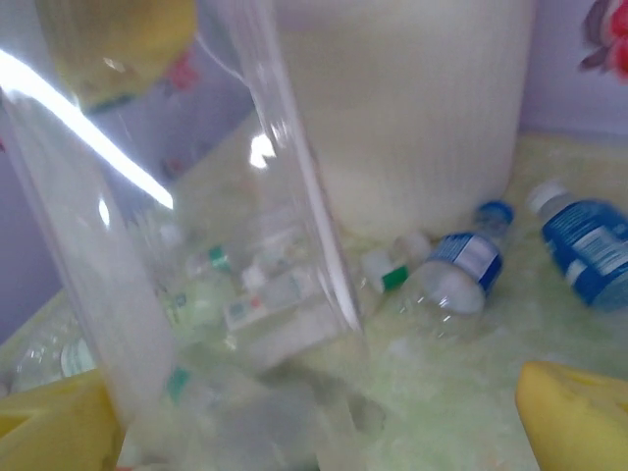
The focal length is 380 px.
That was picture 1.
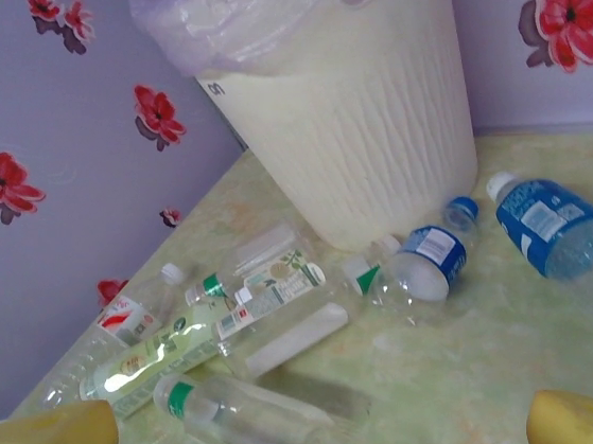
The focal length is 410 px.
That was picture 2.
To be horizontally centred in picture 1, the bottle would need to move left.
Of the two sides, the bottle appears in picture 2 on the right.
